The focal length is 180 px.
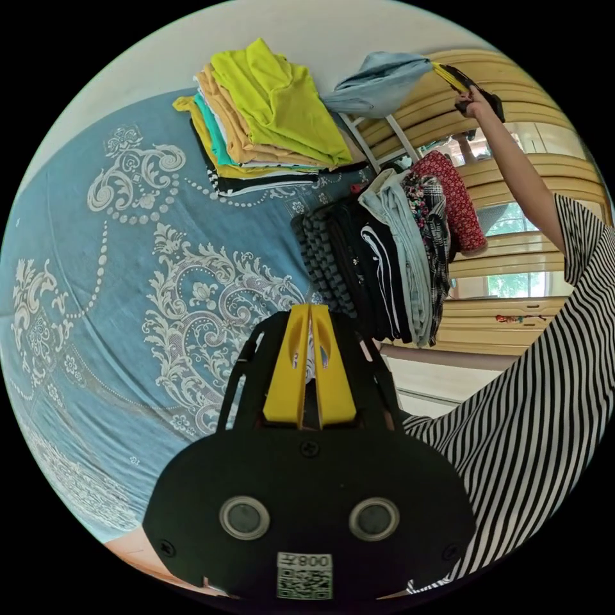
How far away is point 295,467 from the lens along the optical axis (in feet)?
0.138

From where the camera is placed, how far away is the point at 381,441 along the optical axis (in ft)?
0.158

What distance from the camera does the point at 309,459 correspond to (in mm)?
44
